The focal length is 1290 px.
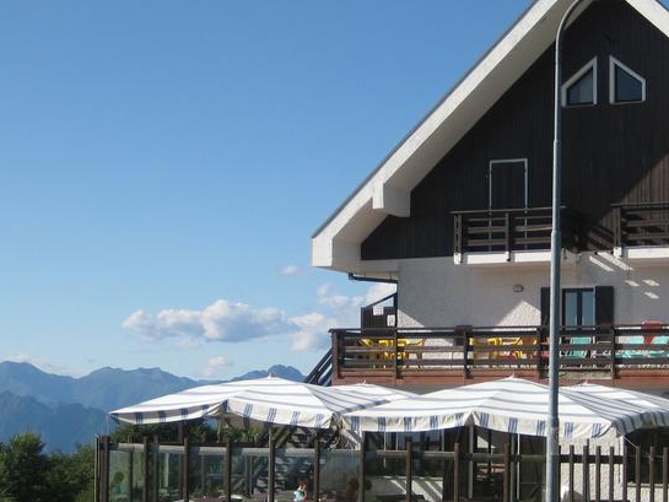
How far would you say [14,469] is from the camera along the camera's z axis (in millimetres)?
40881

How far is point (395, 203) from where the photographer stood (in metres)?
33.1

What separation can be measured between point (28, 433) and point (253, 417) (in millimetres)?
21376

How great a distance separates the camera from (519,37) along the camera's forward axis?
31121mm

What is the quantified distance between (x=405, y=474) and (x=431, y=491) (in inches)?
26.9

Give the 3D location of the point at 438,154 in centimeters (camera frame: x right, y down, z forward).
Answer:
(269, -249, 3334)

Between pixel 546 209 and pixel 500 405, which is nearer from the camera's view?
pixel 500 405

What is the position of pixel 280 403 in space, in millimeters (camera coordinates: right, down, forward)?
(-952, 2690, 22876)

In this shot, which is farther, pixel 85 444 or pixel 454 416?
pixel 85 444

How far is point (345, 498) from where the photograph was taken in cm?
2186

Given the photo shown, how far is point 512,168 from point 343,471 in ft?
42.0

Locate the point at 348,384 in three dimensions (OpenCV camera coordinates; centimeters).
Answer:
(32, 319, 3084)

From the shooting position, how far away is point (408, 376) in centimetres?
3081

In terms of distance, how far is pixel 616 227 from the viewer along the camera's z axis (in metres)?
30.4

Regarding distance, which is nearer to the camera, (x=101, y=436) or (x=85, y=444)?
(x=101, y=436)

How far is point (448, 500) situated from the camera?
21.5m

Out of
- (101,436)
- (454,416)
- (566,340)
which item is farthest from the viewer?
(566,340)

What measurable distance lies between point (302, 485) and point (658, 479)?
8186 millimetres

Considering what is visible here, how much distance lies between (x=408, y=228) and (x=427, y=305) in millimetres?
2072

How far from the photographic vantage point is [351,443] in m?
27.9

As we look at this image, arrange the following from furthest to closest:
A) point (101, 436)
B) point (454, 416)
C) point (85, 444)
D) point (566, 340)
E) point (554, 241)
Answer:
point (85, 444), point (566, 340), point (101, 436), point (454, 416), point (554, 241)

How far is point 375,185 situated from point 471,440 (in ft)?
31.3

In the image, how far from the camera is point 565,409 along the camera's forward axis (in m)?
19.9
